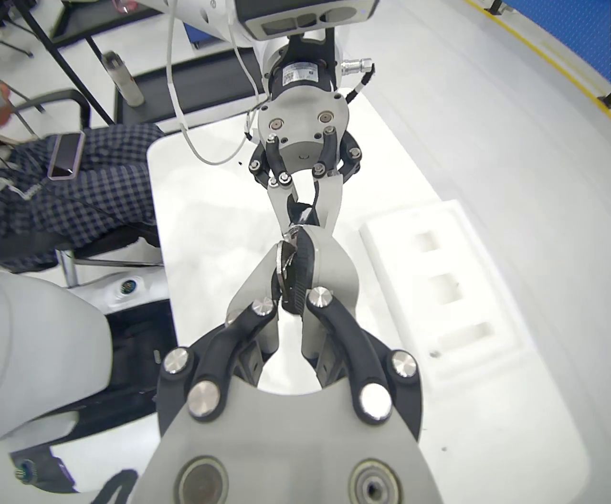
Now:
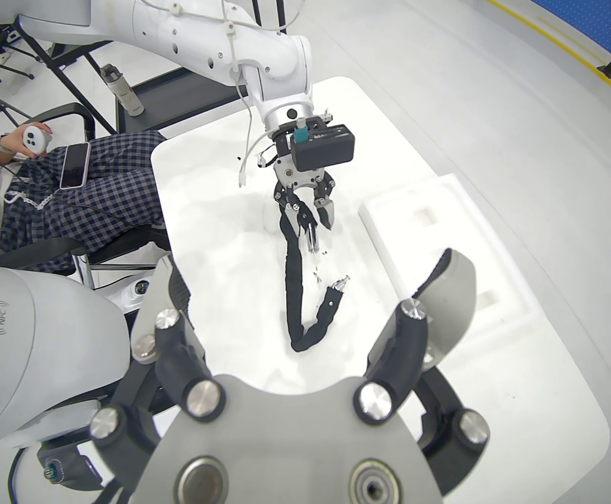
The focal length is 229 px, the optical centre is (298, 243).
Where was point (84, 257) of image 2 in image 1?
[69, 251]
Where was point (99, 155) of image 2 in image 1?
[93, 146]
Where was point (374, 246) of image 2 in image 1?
[373, 267]
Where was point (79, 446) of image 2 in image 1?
[52, 448]
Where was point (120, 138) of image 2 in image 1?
[117, 129]
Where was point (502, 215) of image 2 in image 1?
[496, 237]
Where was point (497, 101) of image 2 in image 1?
[498, 123]
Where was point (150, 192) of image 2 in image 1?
[144, 189]
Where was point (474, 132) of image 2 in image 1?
[474, 152]
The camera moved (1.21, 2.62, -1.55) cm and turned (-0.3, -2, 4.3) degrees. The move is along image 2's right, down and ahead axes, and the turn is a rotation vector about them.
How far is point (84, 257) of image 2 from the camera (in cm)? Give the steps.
Match in image 1: (69, 251)
Lens distortion: too large to triangulate
Depth by eye ≈ 61.0 cm
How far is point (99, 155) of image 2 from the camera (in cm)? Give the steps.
Match in image 1: (93, 146)
Lens distortion: too large to triangulate
Depth by eye ≈ 66.7 cm
